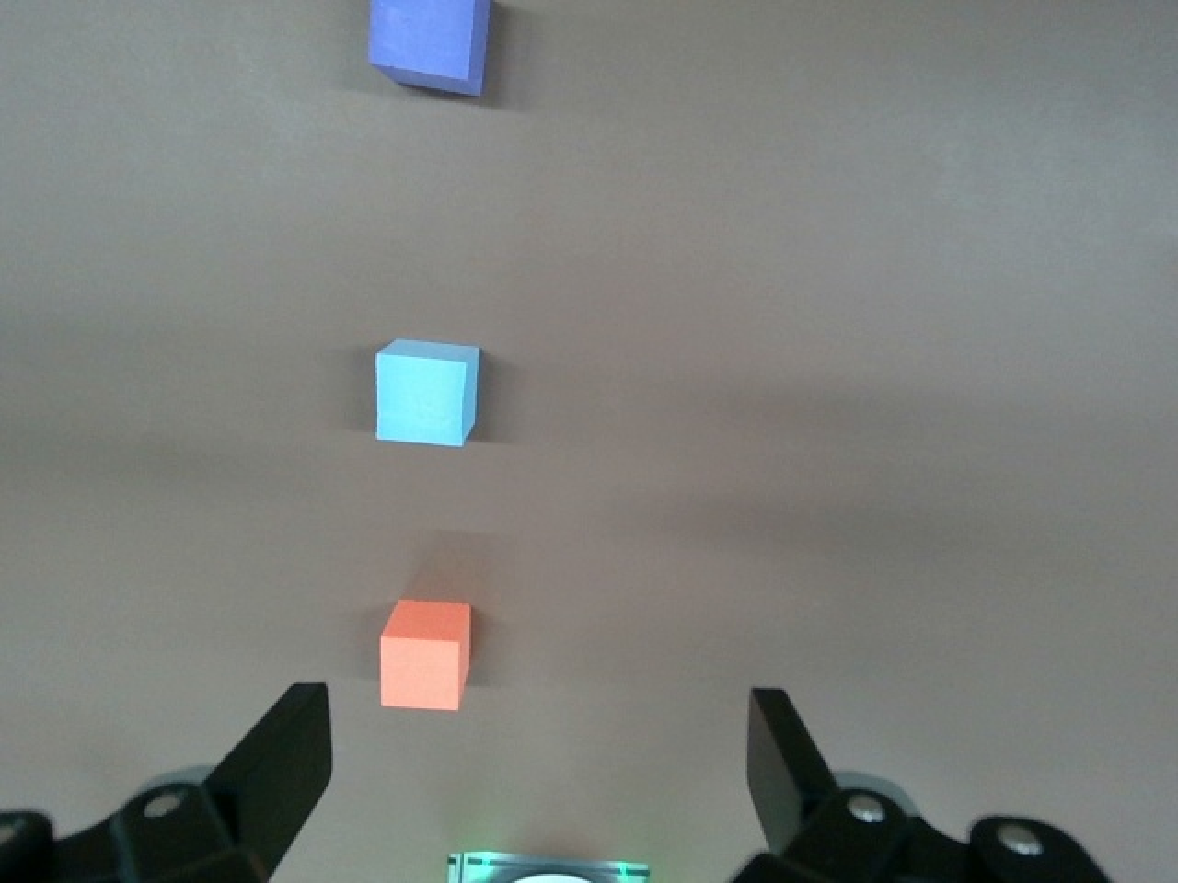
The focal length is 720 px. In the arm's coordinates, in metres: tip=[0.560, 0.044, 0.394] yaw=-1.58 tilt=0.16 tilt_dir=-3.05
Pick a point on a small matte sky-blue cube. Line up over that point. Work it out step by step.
Small matte sky-blue cube: pixel (427, 381)
Going straight down, the gripper lands at: (564, 380)
Gap right in the image ≈ -0.092 m
Gap up in the image ≈ 0.013 m
Image right, in the arm's axes = (cos(yaw), sin(yaw)) = (cos(-1.58), sin(-1.58)) = (-0.009, -1.000)
Image up, in the arm's axes = (-sin(yaw), cos(yaw)) = (1.000, -0.009)
Move = gap right × image right + gap up × image up = -0.092 × (-0.009, -1.000) + 0.013 × (1.000, -0.009) = (0.014, 0.092) m
Target = tip + move = (0.560, 0.044) + (0.014, 0.092) = (0.574, 0.136) m
Length of the move = √(0.014² + 0.092²) = 0.093 m
Lined up before moving (within 0.02 m)? 0.093 ≥ 0.02, so no
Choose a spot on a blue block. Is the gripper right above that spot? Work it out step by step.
Blue block: pixel (427, 45)
Going straight down, the gripper lands at: (564, 380)
Gap right in the image ≈ -0.076 m
Gap up in the image ≈ 0.219 m
Image right, in the arm's axes = (cos(yaw), sin(yaw)) = (cos(-1.58), sin(-1.58)) = (-0.009, -1.000)
Image up, in the arm's axes = (-sin(yaw), cos(yaw)) = (1.000, -0.009)
Move = gap right × image right + gap up × image up = -0.076 × (-0.009, -1.000) + 0.219 × (1.000, -0.009) = (0.220, 0.074) m
Target = tip + move = (0.560, 0.044) + (0.220, 0.074) = (0.780, 0.118) m
Length of the move = √(0.220² + 0.074²) = 0.232 m
Lined up (within 0.02 m)? 0.232 ≥ 0.02, so no
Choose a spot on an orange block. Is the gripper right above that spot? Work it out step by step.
Orange block: pixel (427, 633)
Going straight down, the gripper lands at: (564, 380)
Gap right in the image ≈ -0.113 m
Gap up in the image ≈ -0.193 m
Image right, in the arm's axes = (cos(yaw), sin(yaw)) = (cos(-1.58), sin(-1.58)) = (-0.009, -1.000)
Image up, in the arm's axes = (-sin(yaw), cos(yaw)) = (1.000, -0.009)
Move = gap right × image right + gap up × image up = -0.113 × (-0.009, -1.000) + (-0.193) × (1.000, -0.009) = (-0.192, 0.115) m
Target = tip + move = (0.560, 0.044) + (-0.192, 0.115) = (0.368, 0.159) m
Length of the move = √((-0.192)² + 0.115²) = 0.224 m
Lined up (within 0.02 m)? 0.224 ≥ 0.02, so no
